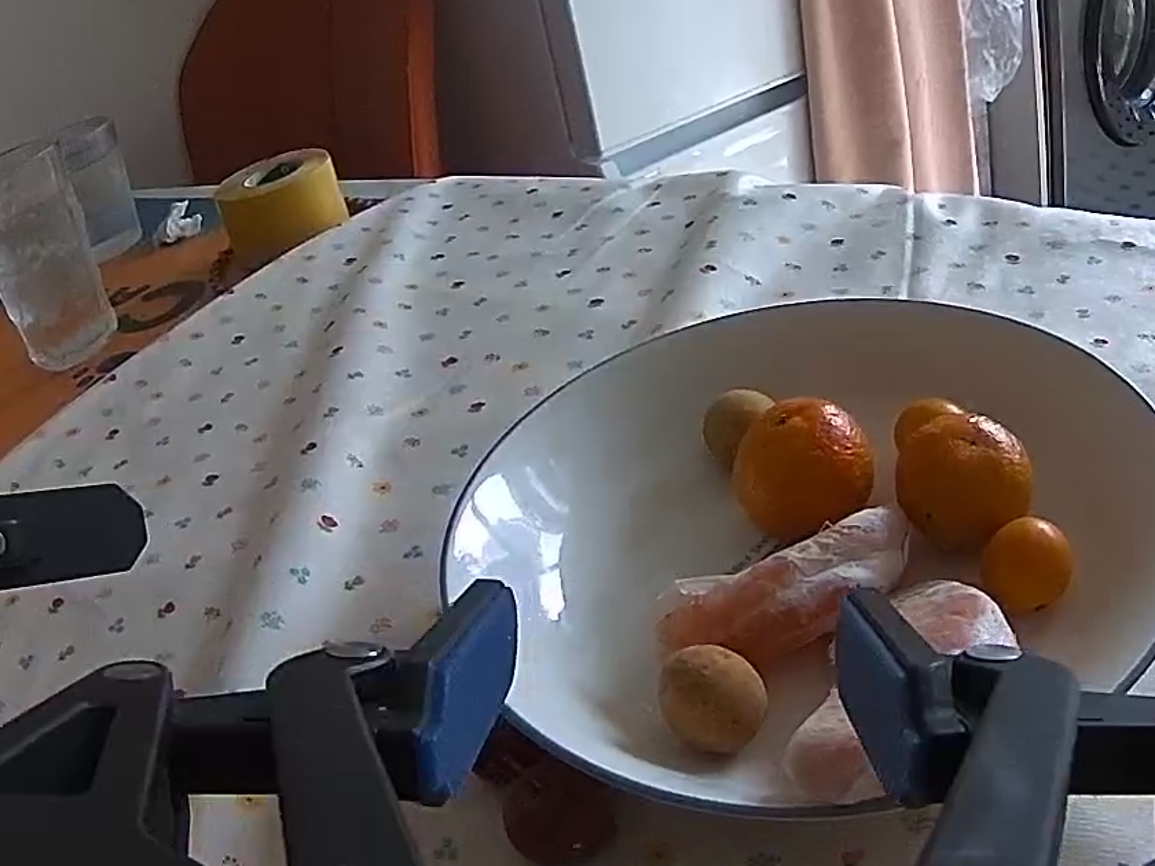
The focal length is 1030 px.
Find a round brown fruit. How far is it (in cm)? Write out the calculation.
Position in the image: (712, 701)
Opposite edges: (659, 678), (764, 720)
Apparent size = sqrt((764 - 659)^2 + (720 - 678)^2) = 113 px
True size ≈ 2.7 cm
Depth = focal length * true size / apparent size = 1030 * 2.7 / 113 = 24.6 cm
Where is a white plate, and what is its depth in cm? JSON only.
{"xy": [598, 496], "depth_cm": 32.7}
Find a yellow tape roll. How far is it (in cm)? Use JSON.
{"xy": [285, 198], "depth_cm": 59.4}
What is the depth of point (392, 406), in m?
0.424
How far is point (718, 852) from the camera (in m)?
0.224
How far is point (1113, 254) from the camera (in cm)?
43.8
